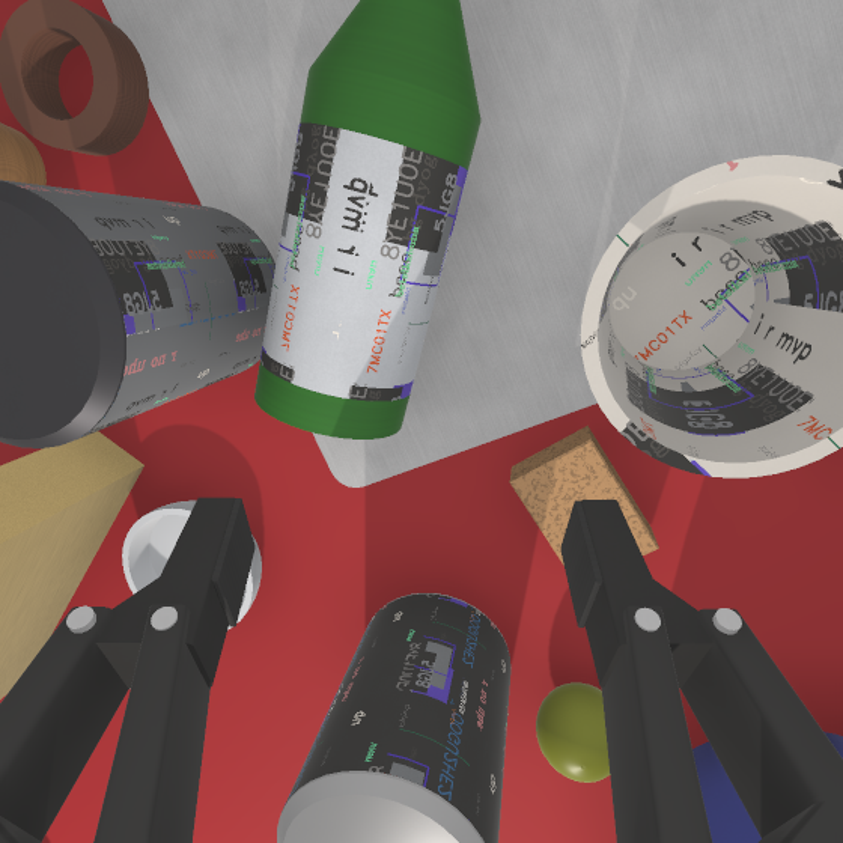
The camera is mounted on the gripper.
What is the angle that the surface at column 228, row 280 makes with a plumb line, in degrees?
Approximately 0°
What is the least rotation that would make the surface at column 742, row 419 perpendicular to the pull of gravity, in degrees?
Approximately 82°
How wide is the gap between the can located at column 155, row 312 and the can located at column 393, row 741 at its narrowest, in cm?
Approximately 13cm
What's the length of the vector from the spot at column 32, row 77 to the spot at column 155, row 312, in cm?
Approximately 15cm
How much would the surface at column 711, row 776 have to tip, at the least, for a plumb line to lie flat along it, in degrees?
Approximately 20°
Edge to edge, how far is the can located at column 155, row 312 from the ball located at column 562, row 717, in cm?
Approximately 20cm
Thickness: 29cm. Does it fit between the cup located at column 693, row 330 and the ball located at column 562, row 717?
No
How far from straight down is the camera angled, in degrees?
Approximately 20°
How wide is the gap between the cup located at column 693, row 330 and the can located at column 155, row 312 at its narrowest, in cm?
Approximately 12cm
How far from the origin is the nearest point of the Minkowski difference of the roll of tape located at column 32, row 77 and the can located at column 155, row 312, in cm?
Approximately 3cm
